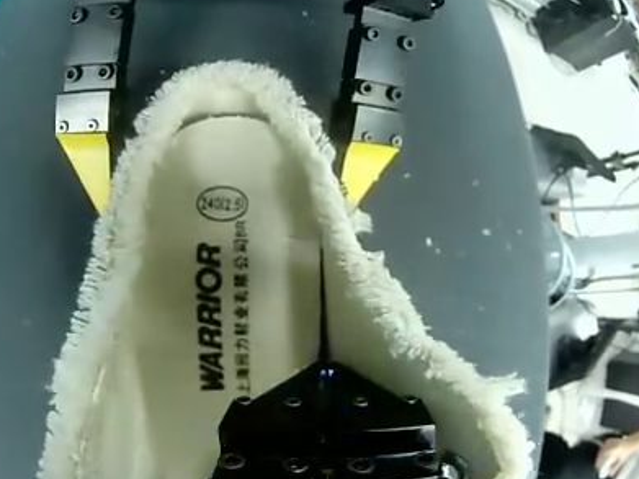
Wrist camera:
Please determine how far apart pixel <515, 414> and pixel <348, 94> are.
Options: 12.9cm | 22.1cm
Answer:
22.1cm
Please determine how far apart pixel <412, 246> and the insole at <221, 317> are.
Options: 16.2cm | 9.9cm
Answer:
9.9cm
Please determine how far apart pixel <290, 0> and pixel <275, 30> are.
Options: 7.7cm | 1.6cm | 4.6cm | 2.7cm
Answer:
2.7cm
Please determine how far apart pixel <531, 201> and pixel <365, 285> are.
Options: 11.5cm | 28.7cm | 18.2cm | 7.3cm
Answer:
18.2cm
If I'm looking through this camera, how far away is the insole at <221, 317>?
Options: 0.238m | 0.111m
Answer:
0.111m
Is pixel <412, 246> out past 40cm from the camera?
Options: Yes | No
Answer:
No
